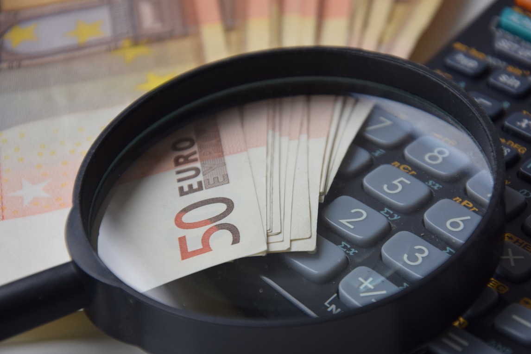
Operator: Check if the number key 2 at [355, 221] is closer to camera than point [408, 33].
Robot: Yes.
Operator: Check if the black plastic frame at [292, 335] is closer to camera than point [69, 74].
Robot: Yes.
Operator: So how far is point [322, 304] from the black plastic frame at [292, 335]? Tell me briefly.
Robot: The estimated distance from the black plastic frame at [292, 335] to point [322, 304] is 1.5 cm.
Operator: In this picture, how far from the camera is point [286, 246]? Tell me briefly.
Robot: Measured from the camera, point [286, 246] is 18.6 cm away.
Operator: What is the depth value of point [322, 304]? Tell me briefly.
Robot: The distance between the lens and point [322, 304] is 17.9 cm.
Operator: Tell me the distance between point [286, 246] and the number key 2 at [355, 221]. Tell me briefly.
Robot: Between point [286, 246] and the number key 2 at [355, 221], the distance is 1.4 cm.
